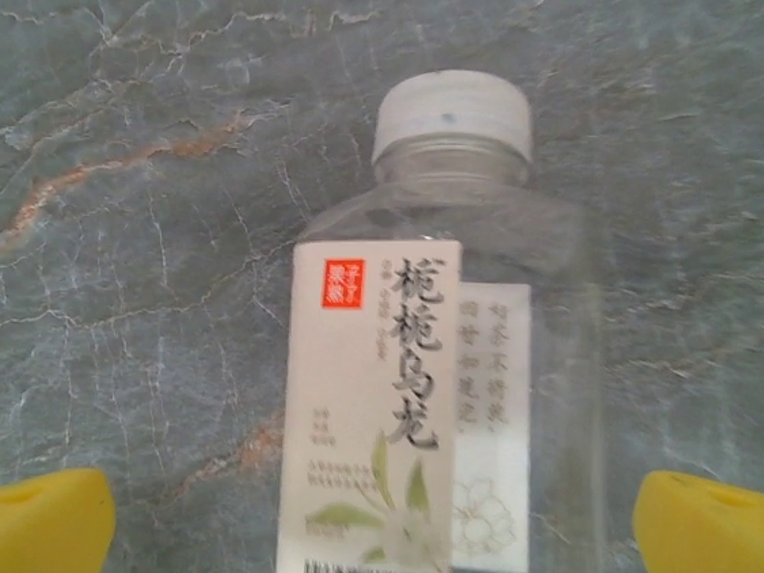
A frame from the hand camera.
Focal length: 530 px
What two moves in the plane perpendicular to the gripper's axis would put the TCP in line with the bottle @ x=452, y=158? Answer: Move the gripper 1.8 cm to the right and 4.8 cm up.
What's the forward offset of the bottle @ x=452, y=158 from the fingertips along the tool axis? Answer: 5.5 cm in the pointing direction.
